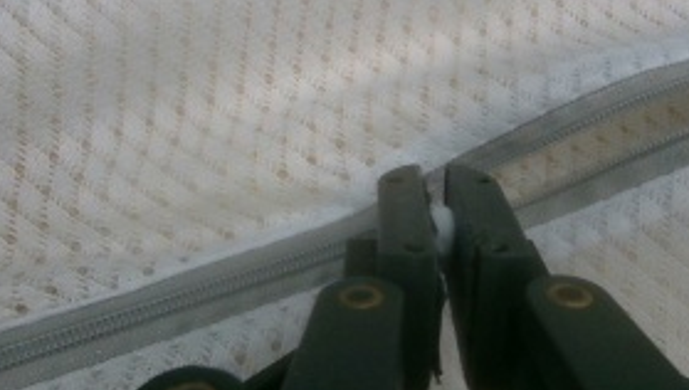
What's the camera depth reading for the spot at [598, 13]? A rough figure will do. 5 inches.
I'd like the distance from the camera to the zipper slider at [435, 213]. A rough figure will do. 3 inches.
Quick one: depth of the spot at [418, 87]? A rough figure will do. 5 inches.
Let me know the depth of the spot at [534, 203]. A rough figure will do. 4 inches.
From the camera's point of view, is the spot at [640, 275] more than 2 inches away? Yes.
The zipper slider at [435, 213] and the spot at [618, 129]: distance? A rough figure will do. 2 inches.
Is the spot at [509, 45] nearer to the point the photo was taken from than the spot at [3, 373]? No.
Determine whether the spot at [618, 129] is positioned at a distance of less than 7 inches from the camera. Yes.
